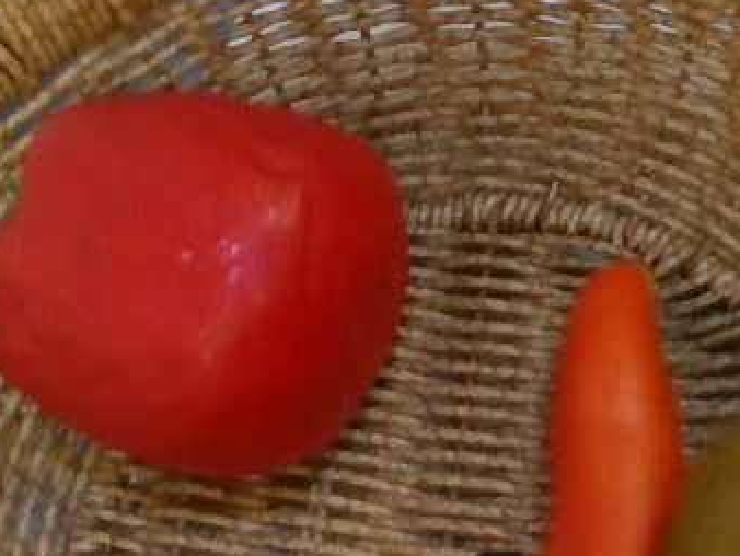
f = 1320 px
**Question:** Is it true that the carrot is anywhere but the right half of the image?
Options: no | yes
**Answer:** no

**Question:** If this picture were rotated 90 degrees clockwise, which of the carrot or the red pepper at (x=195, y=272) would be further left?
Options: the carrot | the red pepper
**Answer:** the carrot

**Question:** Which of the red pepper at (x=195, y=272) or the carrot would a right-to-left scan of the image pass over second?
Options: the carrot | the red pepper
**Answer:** the red pepper

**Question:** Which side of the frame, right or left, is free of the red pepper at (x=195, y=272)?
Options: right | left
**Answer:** right

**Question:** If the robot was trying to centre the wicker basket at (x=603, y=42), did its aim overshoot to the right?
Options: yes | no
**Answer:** no

